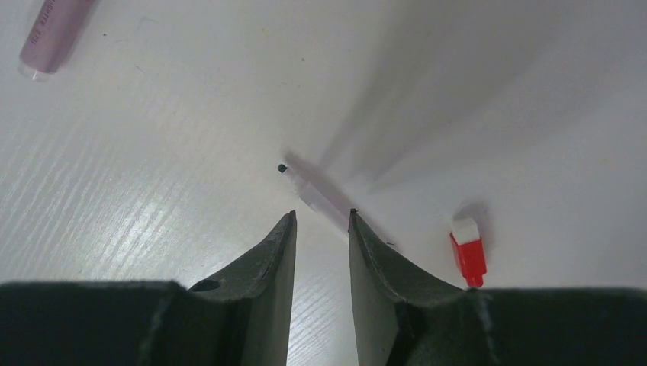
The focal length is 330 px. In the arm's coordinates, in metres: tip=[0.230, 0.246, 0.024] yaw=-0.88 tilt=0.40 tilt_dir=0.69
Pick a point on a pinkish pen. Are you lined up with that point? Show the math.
Pinkish pen: at (72, 14)
Going straight down, the gripper lands at: (322, 202)
Error right in the image ≈ -0.095 m
Error up in the image ≈ 0.083 m
Image right, in the arm's axes = (cos(yaw), sin(yaw)) = (cos(-0.88), sin(-0.88)) = (0.637, -0.771)
Image up, in the arm's axes = (-sin(yaw), cos(yaw)) = (0.771, 0.637)
Move = error right × image right + error up × image up = -0.095 × (0.637, -0.771) + 0.083 × (0.771, 0.637) = (0.003, 0.126) m
Goal = tip + move = (0.230, 0.246) + (0.003, 0.126) = (0.233, 0.372) m
Length of the move = √(0.003² + 0.126²) = 0.126 m
Lined up (within 0.02 m)? 0.126 ≥ 0.02, so no
